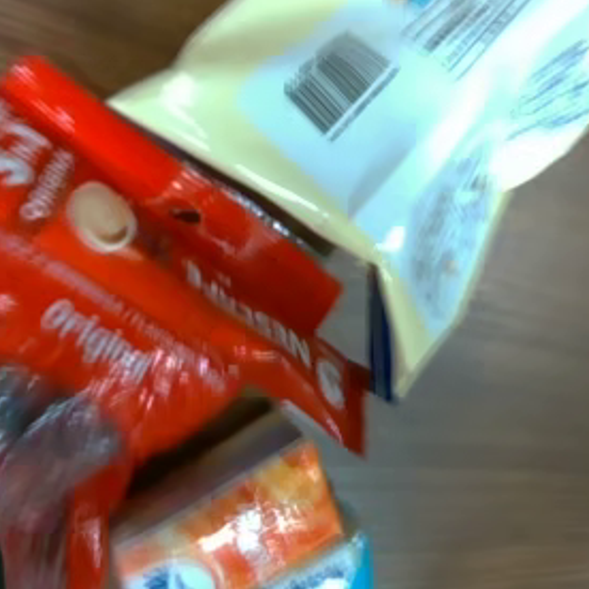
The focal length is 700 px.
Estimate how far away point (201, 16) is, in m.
0.196
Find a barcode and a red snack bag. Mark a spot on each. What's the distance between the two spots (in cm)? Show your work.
Barcode: at (336, 77), depth ≈ 17.4 cm
Red snack bag: at (60, 359), depth ≈ 16.7 cm
Offset in the image plane ≈ 9.7 cm
Depth offset = 17.4 − 16.7 = 0.7 cm
Total distance = √(offset in the image plane² + depth offset²) = √(9.7² + 0.7²) = 9.7 cm
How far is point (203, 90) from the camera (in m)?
0.166
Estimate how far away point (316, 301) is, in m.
0.218
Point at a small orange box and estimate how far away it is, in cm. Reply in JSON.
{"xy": [231, 523], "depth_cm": 22.6}
